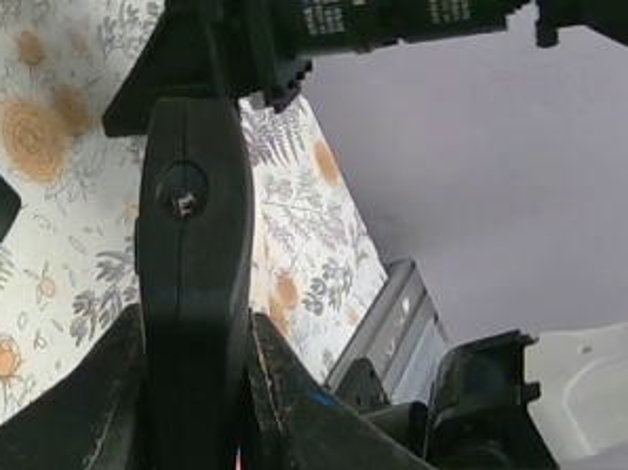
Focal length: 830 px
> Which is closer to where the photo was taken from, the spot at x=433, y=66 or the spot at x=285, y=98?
the spot at x=285, y=98
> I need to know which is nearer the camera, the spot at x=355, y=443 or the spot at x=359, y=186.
the spot at x=355, y=443
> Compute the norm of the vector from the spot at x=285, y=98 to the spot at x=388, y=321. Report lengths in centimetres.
37.7 cm
